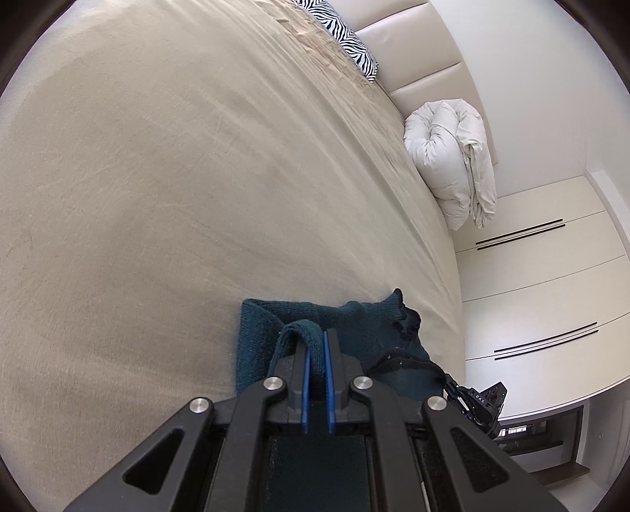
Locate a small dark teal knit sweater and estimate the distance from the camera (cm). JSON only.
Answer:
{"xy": [354, 319], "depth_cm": 21.3}

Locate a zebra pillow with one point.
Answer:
[347,35]

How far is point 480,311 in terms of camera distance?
1610 millimetres

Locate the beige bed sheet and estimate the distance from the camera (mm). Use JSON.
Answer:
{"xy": [177, 177], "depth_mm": 112}

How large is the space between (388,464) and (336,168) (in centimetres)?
29.0

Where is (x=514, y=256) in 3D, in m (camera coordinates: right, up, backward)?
(1.717, 0.135, -1.555)

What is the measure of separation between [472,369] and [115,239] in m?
2.016

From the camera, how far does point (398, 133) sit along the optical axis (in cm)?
91.9

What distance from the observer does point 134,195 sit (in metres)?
0.090

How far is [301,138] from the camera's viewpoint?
0.751ft

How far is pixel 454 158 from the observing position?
2.919 feet

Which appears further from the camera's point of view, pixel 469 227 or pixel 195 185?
pixel 469 227

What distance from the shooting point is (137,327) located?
0.082 meters

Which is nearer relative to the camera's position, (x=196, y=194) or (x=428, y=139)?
(x=196, y=194)

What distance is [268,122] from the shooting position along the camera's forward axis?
0.625ft

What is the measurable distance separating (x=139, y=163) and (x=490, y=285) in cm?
219.7

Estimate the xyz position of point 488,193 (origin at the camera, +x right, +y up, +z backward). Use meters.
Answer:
(0.907, 0.409, -0.979)

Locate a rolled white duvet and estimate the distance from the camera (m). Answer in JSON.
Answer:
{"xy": [452, 157], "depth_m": 0.890}

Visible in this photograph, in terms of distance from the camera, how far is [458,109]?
920 millimetres

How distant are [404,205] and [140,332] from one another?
557mm
